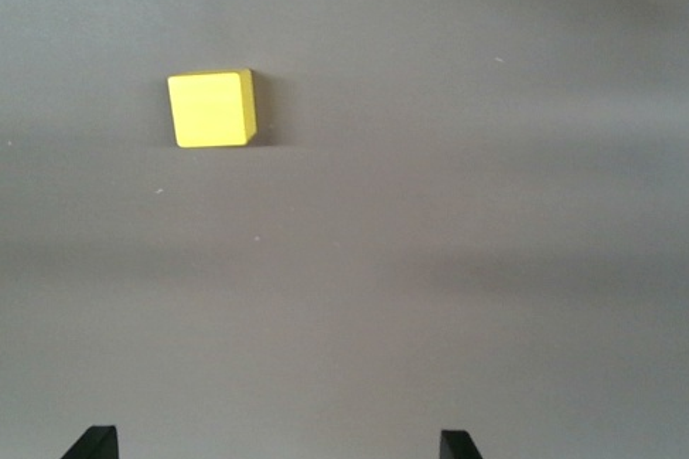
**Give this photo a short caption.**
Yellow block on a grey surface

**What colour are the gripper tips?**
The gripper tips are black.

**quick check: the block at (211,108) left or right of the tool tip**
Left.

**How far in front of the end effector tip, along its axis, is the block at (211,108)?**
Around 228 mm.

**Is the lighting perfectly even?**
No, there are soft darker and lighter bands across the surface.

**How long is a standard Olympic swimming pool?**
A standard Olympic swimming pool is 50 metres long.

